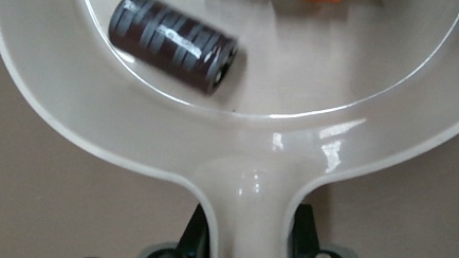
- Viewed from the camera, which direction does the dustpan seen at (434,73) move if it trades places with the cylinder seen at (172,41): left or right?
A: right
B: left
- B
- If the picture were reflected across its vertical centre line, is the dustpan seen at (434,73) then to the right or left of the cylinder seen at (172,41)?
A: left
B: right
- A
